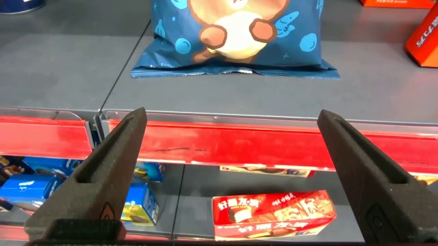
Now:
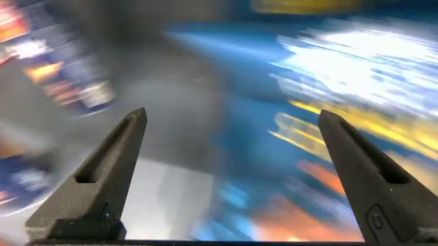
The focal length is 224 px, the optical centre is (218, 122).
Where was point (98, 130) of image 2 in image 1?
[31, 19]
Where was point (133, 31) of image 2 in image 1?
out of view
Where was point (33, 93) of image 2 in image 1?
out of view
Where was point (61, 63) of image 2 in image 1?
out of view
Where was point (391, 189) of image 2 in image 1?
on the gripper
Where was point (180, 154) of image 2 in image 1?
[125, 24]
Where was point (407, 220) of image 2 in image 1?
on the gripper
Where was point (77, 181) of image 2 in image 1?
on the gripper
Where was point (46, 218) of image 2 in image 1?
on the gripper
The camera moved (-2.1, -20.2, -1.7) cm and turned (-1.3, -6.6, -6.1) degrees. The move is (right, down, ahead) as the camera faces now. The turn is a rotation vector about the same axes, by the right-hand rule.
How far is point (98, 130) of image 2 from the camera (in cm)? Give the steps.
Same point in image 1: (31, 19)
Lens distortion: small
With the camera's turn undone = (31, 19) rotated by (1.3, 6.6, 6.1) degrees = (80, 5)
Parallax in y = 5 - 130 = -125 px
Pixels from centre = 5 - 122 = -117 px
Depth = (focal length · move down - pixels from centre · move ahead) / parallax = (224 · (-20.2) - (-117) · (-1.7)) / (-125) = (-4524.8 - 198.9) / (-125) = -4723.7 / (-125) = 37.8 cm
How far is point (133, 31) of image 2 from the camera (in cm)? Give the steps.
Same point in image 1: out of view, so can't triangulate
Depth ≈ 36.5 cm
